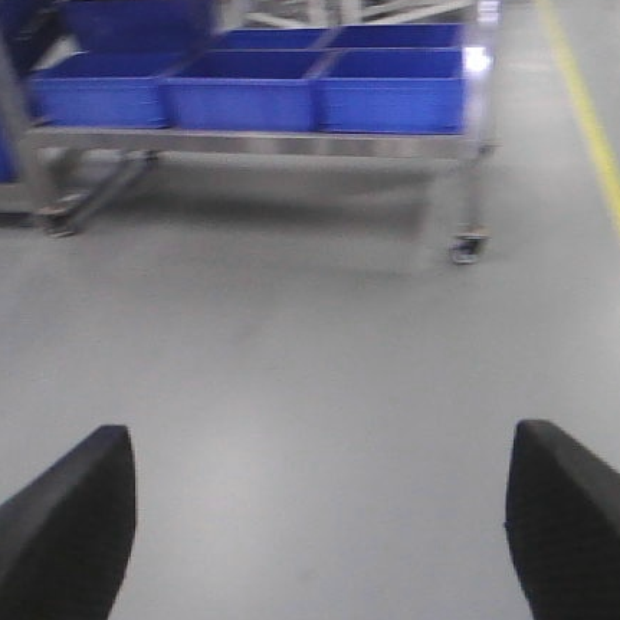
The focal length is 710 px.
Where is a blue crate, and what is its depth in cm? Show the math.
Location: (407, 92)
Opposite edges: (320, 91), (463, 91)
Size in the image = 463 − 320 = 143 px
Actual size ≈ 40.7 cm
Distance from the camera = focal length × actual size ÷ size in the image = 710 × 40.7 ÷ 143 = 202.1 cm
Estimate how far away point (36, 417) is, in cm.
169.4
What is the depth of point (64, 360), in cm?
187.6
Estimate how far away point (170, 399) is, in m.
1.712
